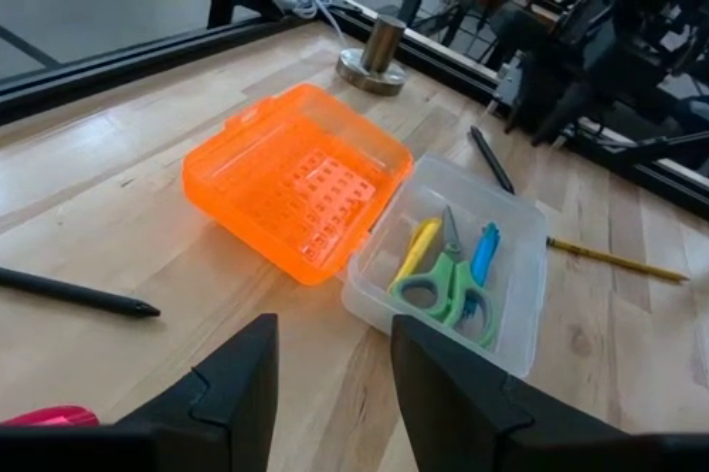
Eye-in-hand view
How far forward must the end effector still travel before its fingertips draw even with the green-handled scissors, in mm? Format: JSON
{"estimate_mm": 219}

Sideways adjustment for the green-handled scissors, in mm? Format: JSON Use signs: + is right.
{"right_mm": 100}

